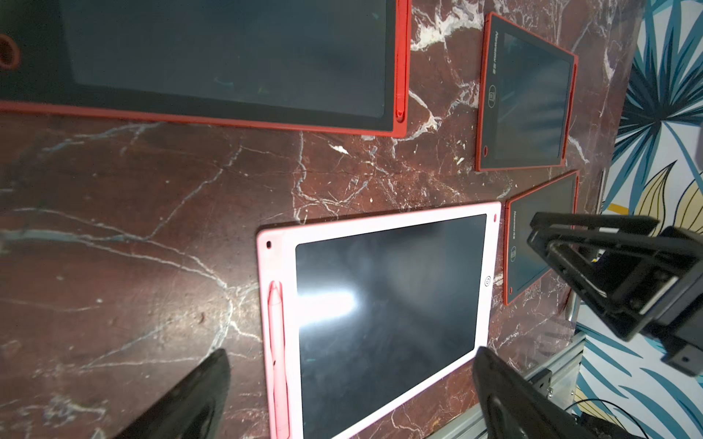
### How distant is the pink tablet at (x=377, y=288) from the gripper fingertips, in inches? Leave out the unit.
5

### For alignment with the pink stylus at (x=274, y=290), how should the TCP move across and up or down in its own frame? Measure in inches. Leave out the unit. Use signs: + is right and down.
-2, 1

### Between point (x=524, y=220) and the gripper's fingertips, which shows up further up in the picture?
point (x=524, y=220)

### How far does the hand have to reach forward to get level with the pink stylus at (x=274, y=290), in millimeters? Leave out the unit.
65

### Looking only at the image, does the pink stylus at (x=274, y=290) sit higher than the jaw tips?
yes

